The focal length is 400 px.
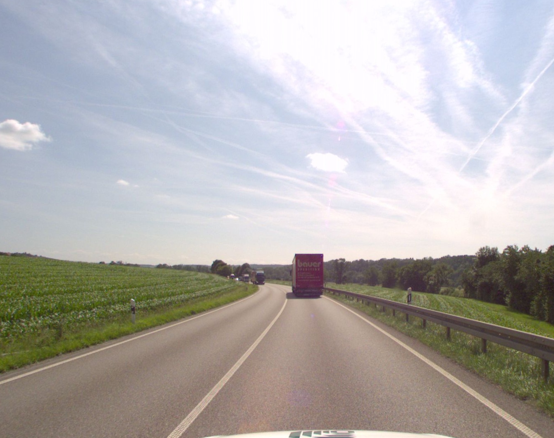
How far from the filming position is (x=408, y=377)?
5.93m

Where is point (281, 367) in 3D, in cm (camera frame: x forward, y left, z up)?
(673, -10, -255)

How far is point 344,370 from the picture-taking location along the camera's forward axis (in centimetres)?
647

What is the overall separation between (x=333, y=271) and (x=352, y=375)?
2919 cm

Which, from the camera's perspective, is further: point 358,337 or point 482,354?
point 358,337

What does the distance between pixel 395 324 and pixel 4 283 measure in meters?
33.9

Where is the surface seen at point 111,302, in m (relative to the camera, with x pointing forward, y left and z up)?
(27.91, 11.06, -5.65)

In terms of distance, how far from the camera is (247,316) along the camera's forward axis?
17.3 meters

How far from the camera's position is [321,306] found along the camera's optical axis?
74.6 feet

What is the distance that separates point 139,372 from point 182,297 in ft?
103

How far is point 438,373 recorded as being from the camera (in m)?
5.96

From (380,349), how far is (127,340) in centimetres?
688

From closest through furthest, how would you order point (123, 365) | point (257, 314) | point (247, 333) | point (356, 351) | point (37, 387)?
1. point (37, 387)
2. point (123, 365)
3. point (356, 351)
4. point (247, 333)
5. point (257, 314)

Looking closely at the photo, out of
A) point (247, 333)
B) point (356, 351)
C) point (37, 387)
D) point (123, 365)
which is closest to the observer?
point (37, 387)

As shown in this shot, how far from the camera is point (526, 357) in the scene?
5.98 metres

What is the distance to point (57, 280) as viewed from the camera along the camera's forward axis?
42963mm

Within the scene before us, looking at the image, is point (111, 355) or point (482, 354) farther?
point (111, 355)

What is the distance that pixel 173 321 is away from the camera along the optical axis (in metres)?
15.9

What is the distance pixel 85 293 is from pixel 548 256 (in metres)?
50.3

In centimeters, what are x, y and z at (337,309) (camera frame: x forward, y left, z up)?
(1990, -321, -456)

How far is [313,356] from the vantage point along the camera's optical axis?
7.74 metres

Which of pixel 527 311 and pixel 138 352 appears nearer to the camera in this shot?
pixel 138 352

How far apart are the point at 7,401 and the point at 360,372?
508cm
